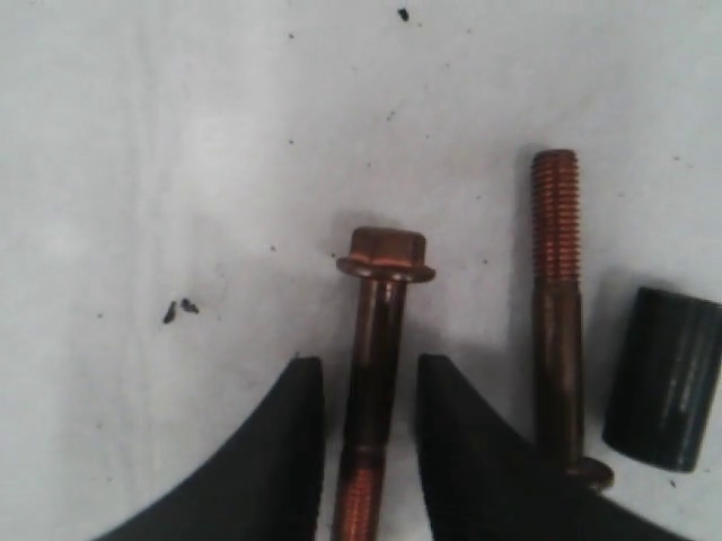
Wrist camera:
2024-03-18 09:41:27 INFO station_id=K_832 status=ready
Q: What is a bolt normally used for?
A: A bolt is normally used to fasten parts together.
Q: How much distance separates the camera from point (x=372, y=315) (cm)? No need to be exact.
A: 11cm
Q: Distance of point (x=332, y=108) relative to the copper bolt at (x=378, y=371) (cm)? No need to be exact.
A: 6cm
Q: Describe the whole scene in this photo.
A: Two copper-coloured bolts and a black cylindrical piece lie on a pale surface dotted with small dark specks. One bolt has its flanged hex head pointing up the picture, while the other has its threaded end pointing up. Two dark, blurry gripper fingers reach in from the bottom edge, on either side of one of the bolts.
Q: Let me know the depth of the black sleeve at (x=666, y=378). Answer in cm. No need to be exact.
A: 11cm
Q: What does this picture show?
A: It shows a dark two-fingered gripper over a pale surface holding two copper-coloured bolts and a black cylinder.
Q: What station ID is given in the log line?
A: The station ID is K_832.
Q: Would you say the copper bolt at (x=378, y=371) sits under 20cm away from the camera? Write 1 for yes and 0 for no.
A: 1
